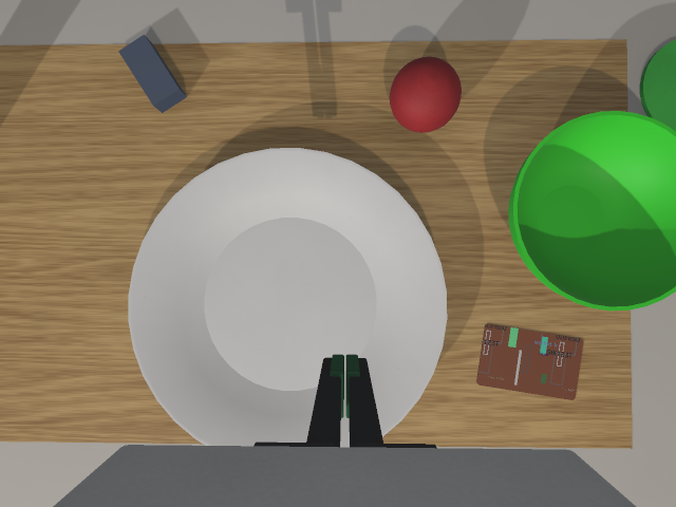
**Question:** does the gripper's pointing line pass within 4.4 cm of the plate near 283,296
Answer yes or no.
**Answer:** no

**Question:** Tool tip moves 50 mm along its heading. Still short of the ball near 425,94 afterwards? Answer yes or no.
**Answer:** yes

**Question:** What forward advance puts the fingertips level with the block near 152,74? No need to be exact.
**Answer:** About 16 cm.

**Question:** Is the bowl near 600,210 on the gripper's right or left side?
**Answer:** Right!

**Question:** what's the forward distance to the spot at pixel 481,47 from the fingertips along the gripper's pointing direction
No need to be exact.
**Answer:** 17 cm more.

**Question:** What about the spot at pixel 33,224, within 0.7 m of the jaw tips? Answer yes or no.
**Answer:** yes

